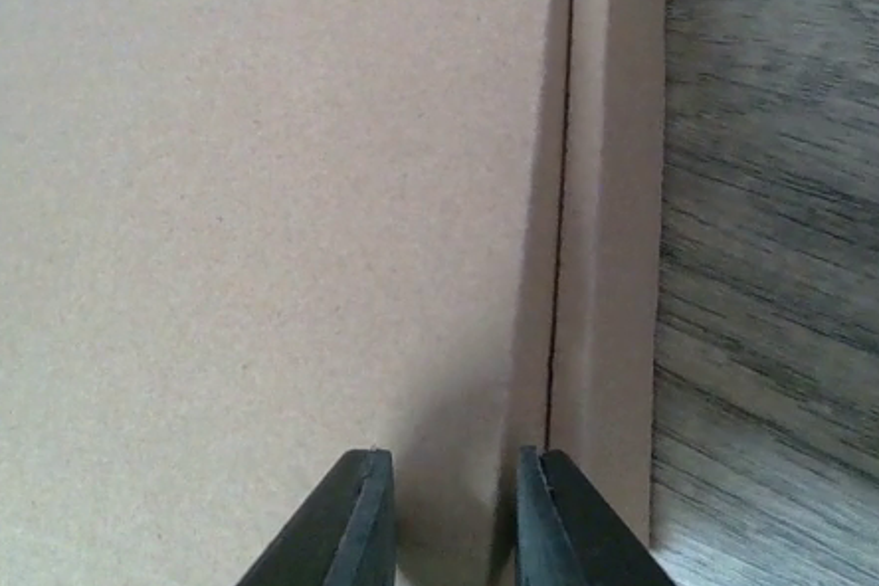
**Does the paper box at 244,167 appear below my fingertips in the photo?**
No.

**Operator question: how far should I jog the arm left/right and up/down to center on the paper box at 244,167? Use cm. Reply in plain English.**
3.3 cm to the left and 2.7 cm up to line up with the paper box at 244,167.

